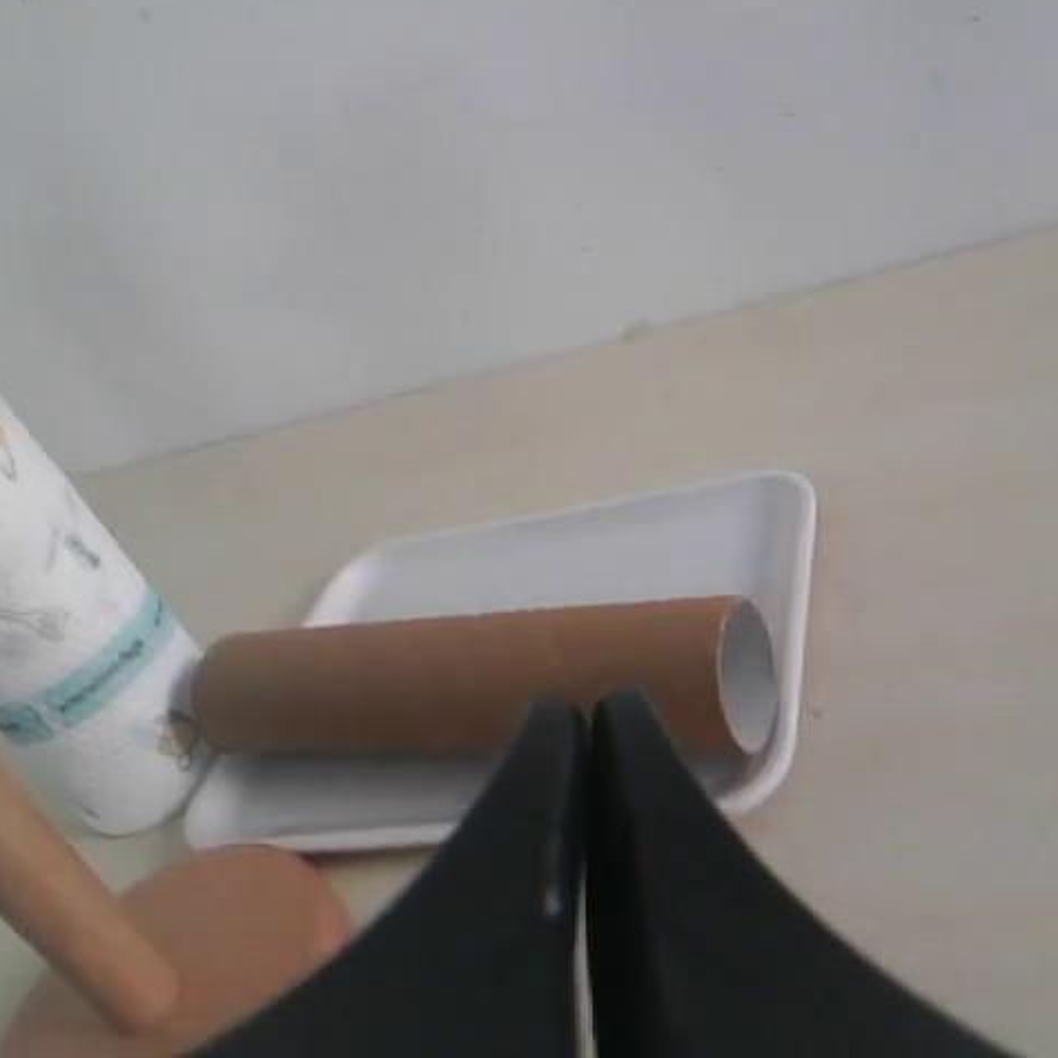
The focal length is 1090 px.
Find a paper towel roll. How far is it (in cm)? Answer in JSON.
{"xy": [12, 584], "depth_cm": 44.0}
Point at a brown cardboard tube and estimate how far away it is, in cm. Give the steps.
Location: (444, 684)
Edge pixels: (484, 615), (484, 751)
Size in pixels = 751 - 615 = 136 px
True size ≈ 5.0 cm
Distance = focal length * true size / size in pixels = 1090 * 5.0 / 136 = 40.1 cm
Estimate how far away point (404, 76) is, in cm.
66.6
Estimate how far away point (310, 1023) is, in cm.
6.1
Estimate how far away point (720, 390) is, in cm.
63.0
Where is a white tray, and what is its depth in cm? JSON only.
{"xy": [729, 535], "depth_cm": 49.9}
